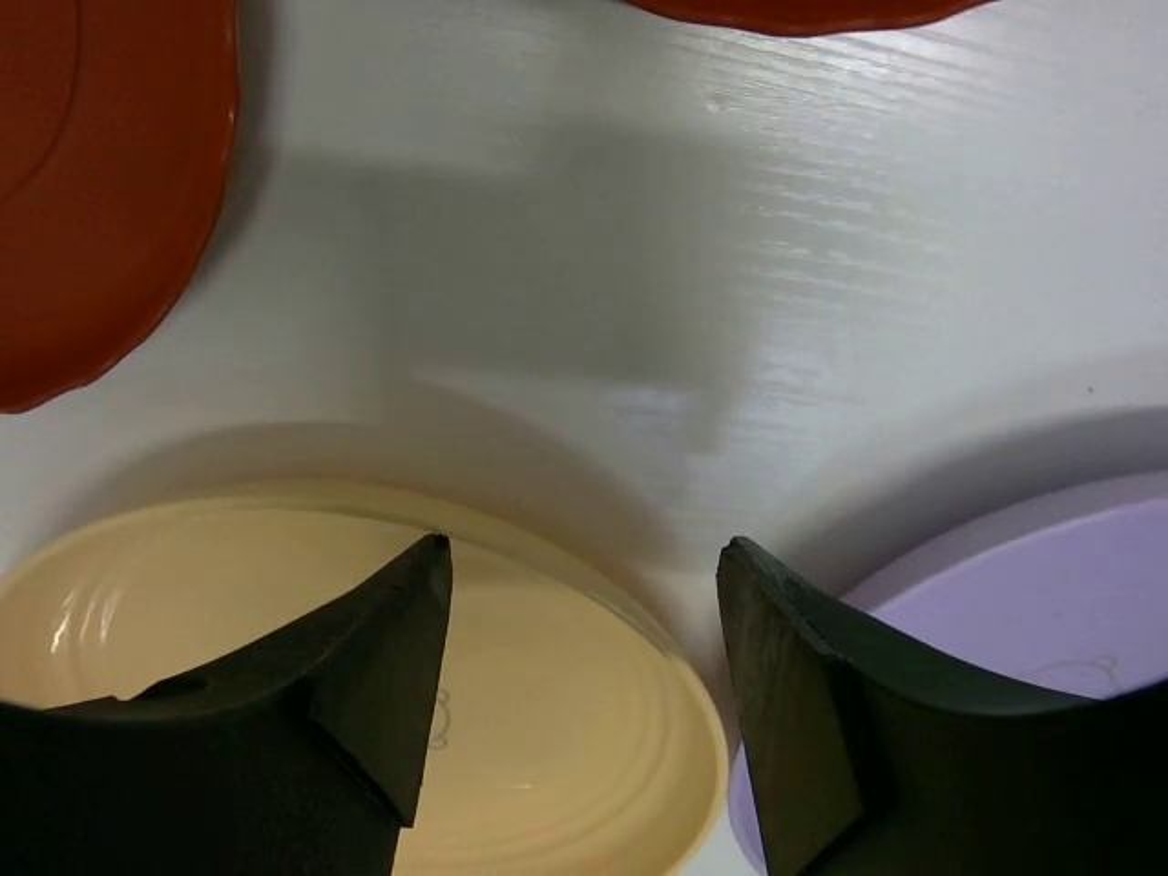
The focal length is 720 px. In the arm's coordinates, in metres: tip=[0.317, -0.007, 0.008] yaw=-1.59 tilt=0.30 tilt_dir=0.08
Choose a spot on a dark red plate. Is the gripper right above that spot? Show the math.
Dark red plate: at (119, 90)
Spot straight below the gripper: (587, 486)
Gap right in the picture ≈ -0.079 m
Gap up in the picture ≈ 0.085 m
Picture right, in the arm's axes = (cos(yaw), sin(yaw)) = (cos(-1.59), sin(-1.59)) = (-0.019, -1.000)
Picture up, in the arm's axes = (-sin(yaw), cos(yaw)) = (1.000, -0.019)
Move = gap right * picture right + gap up * picture up = -0.079 * (-0.019, -1.000) + 0.085 * (1.000, -0.019) = (0.087, 0.077) m
Target = tip + move = (0.317, -0.007) + (0.087, 0.077) = (0.404, 0.070) m
Length of the move = sqrt(0.087^2 + 0.077^2) = 0.116 m
Lined up (within 0.02 m)? 0.116 >= 0.02, so no
